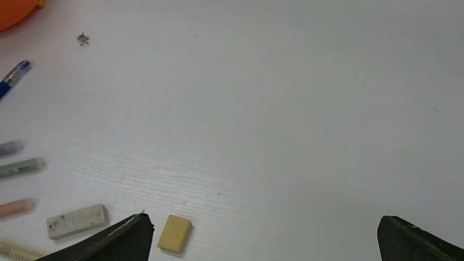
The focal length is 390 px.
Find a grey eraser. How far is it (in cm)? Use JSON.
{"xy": [68, 224], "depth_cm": 36.5}
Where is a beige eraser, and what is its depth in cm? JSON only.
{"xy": [178, 229], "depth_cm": 36.4}
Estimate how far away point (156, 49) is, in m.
0.469
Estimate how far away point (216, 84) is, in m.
0.448
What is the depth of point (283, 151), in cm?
41.4
